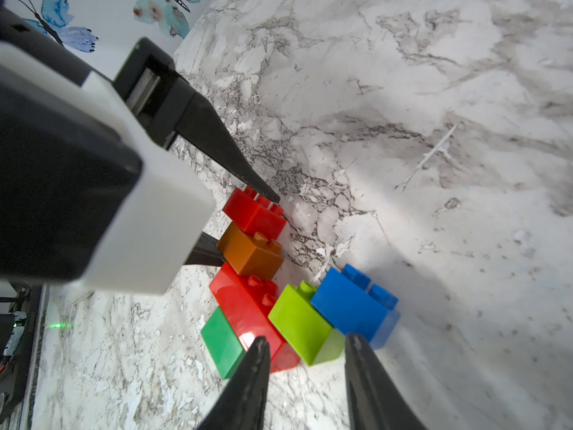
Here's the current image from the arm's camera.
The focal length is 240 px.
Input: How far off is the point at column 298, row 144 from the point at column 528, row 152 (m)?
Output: 0.145m.
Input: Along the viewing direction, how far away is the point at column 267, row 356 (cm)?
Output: 9.5cm.
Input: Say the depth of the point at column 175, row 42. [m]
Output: 0.538m.
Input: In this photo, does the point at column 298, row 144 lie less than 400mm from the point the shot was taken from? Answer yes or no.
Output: Yes.
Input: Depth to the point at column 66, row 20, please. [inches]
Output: 18.5in.
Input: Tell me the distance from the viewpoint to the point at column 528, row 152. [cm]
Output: 10.9cm.
